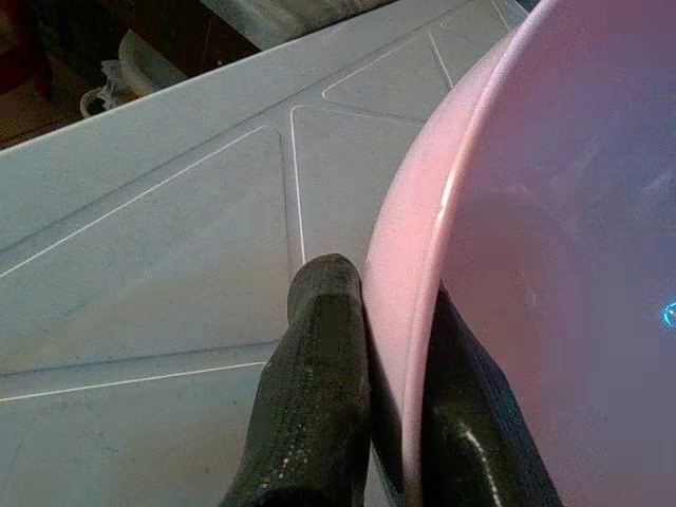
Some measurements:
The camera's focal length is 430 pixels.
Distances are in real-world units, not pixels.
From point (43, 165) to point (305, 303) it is 9.1 centimeters.
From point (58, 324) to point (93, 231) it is 2.6 centimeters.
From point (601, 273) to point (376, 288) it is 10.9 centimeters.
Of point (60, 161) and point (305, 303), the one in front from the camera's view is point (305, 303).
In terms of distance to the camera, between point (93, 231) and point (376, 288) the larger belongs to point (93, 231).
